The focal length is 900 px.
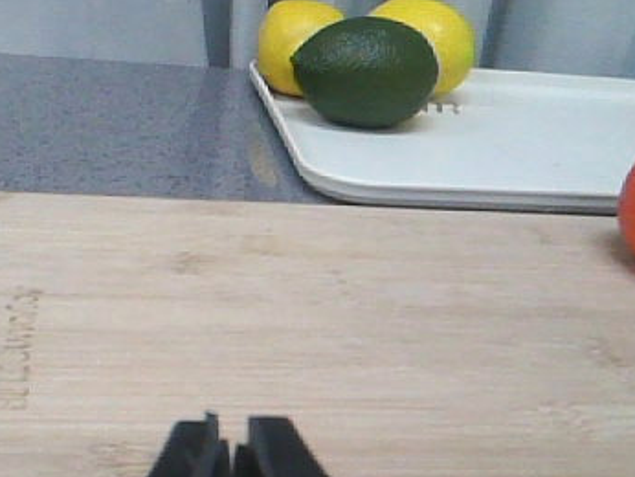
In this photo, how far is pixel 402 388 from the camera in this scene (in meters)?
0.259

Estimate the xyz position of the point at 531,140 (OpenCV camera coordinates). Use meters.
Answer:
(0.129, -0.059, 0.571)

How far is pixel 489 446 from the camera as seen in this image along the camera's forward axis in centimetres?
23.9

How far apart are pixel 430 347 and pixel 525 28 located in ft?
1.680

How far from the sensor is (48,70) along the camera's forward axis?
0.594 meters

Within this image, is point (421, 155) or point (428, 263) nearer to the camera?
point (428, 263)

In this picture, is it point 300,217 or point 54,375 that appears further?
point 300,217

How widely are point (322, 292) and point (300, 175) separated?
0.543 feet

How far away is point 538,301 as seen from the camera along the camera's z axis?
329mm

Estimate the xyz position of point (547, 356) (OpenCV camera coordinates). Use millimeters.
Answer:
(71, 37, 290)

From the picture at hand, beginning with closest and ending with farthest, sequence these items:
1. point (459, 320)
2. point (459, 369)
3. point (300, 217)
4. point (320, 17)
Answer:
point (459, 369) → point (459, 320) → point (300, 217) → point (320, 17)

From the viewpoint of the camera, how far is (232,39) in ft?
2.202

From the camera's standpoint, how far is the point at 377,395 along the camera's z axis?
25.4cm

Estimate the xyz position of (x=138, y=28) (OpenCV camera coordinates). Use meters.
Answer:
(-0.126, -0.148, 0.637)

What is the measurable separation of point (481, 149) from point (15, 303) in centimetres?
33.5

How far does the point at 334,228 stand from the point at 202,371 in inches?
4.99

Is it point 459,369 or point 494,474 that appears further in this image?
point 459,369

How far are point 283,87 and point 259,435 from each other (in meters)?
0.487

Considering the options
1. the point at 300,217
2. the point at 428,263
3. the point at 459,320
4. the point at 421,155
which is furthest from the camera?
the point at 421,155

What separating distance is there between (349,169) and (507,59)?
0.331 m

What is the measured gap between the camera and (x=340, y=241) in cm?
35.3

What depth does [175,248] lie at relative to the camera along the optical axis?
12.75 inches

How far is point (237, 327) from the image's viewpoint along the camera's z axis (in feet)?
0.910
